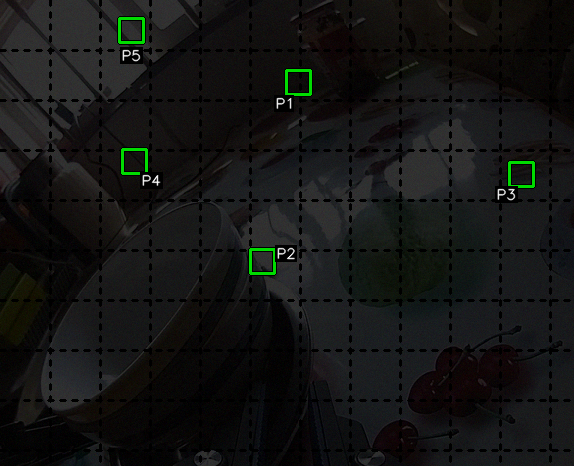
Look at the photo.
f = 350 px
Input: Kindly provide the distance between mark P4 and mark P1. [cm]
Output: 41.0 cm.
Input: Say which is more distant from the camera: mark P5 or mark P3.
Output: Mark P5.
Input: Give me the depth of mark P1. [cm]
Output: 65.9 cm.
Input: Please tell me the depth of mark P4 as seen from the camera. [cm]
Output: 75.2 cm.
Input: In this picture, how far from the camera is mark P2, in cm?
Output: 25.9 cm.
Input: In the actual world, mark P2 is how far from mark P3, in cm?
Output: 19.2 cm.
